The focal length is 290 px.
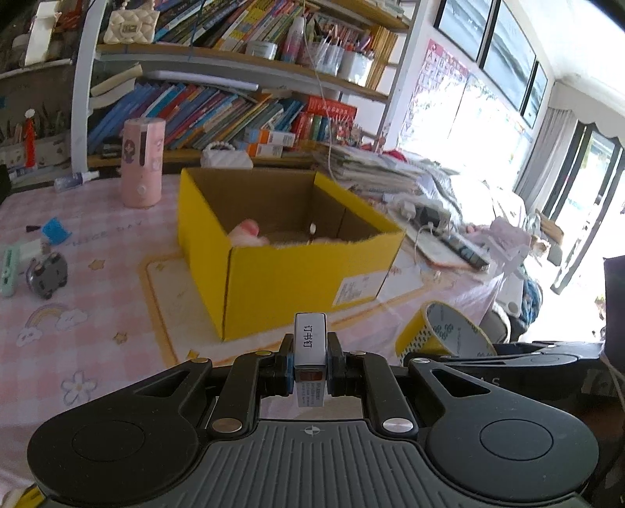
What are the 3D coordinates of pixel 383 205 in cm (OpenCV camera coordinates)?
(20.0, -18.3, 80.5)

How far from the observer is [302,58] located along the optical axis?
0.690 meters

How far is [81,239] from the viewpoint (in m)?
0.363

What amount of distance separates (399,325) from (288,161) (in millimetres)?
654

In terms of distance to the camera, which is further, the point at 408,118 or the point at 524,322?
the point at 408,118

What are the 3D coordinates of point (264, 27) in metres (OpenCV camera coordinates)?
(-0.139, -0.685, 0.608)

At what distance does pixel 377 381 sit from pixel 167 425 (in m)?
0.058

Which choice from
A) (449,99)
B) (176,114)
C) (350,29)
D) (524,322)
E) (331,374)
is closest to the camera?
(331,374)

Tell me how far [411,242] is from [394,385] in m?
0.627

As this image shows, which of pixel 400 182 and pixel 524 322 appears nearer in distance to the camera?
pixel 400 182

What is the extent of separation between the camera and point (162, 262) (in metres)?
0.379

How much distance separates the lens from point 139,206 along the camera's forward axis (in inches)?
18.94

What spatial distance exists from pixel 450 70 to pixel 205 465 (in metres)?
1.946

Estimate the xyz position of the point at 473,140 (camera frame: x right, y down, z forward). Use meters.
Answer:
(1.207, -0.978, 1.815)

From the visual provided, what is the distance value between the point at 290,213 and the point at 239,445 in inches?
19.28

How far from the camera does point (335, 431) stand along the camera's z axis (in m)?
0.058

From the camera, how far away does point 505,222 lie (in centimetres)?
122.2

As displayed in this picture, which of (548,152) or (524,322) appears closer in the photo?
(524,322)

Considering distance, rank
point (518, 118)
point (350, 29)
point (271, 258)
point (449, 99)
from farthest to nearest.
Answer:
point (518, 118) > point (449, 99) > point (350, 29) > point (271, 258)

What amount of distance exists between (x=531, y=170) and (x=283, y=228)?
3.789 metres

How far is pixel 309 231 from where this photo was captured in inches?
21.40

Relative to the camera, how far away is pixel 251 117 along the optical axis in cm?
77.0

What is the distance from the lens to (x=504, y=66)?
1.476 metres
